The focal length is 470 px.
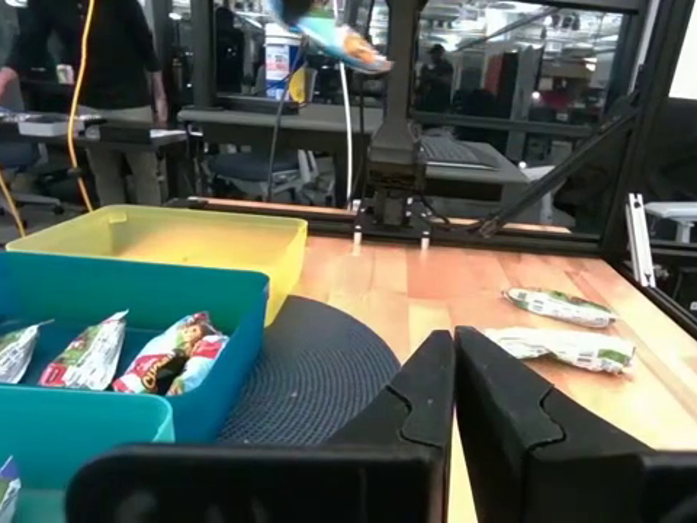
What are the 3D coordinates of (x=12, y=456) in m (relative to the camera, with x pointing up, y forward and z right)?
(-0.108, 0.276, -0.185)

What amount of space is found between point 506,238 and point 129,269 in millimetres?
557

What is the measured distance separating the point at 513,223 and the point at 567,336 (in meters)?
0.434

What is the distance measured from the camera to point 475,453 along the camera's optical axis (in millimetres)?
79

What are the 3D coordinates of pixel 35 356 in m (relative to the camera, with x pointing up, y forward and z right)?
(-0.079, 0.415, -0.259)

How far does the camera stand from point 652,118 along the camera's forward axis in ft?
2.134

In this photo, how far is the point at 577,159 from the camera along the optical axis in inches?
27.29

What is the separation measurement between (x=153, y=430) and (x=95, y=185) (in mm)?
2366

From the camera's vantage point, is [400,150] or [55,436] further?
[400,150]

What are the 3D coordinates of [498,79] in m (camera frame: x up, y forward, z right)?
(1.427, 3.581, 1.179)

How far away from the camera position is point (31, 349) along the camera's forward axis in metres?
0.398

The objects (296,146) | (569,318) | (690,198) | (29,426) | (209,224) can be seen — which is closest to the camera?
(29,426)

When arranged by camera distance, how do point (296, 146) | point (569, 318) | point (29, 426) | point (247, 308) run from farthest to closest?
1. point (296, 146)
2. point (569, 318)
3. point (247, 308)
4. point (29, 426)

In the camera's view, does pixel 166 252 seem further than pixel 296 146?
No

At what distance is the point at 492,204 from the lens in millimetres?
1070

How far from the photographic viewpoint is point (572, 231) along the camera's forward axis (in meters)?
0.831

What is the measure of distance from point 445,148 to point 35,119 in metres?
1.803

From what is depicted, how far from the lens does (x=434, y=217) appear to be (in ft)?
2.734

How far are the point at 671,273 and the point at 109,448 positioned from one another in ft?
2.653

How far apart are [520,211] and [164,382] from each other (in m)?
0.581

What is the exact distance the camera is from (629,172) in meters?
0.683

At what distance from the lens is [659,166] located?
1579 millimetres

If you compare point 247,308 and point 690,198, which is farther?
point 690,198
